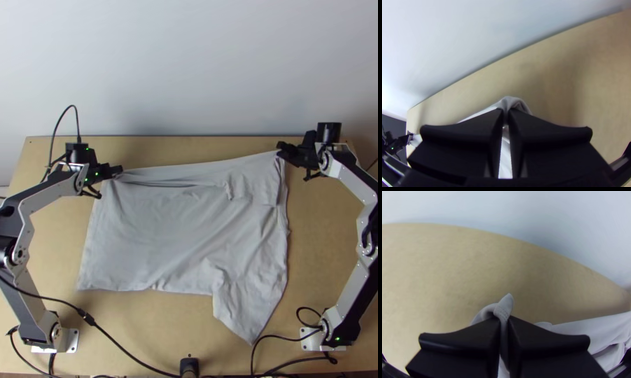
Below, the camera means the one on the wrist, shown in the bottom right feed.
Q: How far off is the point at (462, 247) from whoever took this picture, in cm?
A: 17cm.
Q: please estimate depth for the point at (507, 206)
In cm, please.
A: 18cm.
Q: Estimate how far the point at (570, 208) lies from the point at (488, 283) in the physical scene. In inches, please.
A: 8in.
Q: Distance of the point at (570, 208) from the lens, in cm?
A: 17cm.
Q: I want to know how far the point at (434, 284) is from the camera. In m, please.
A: 0.13m.
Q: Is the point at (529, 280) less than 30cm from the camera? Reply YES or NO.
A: YES.
